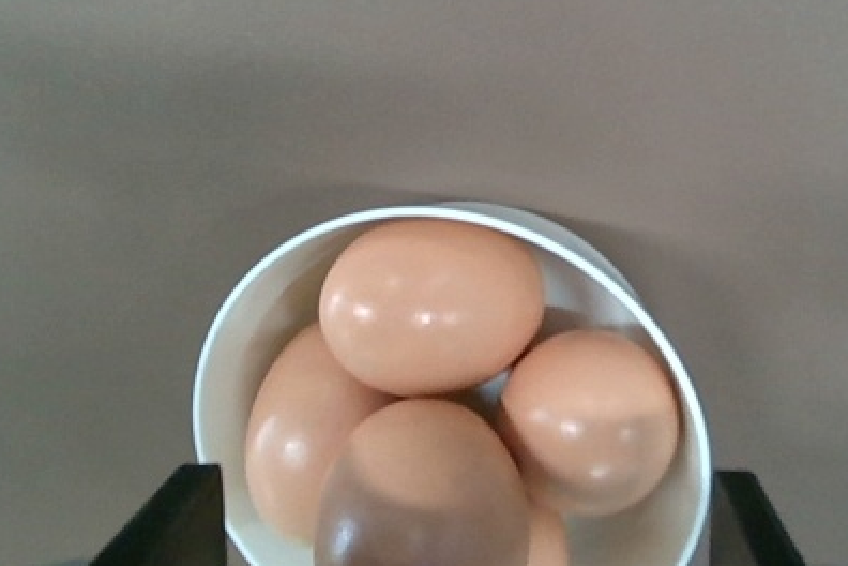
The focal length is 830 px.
To face the smooth tan-brown egg at <422, 534> head-on, the hand should translate 1 cm to the left and 1 cm down.
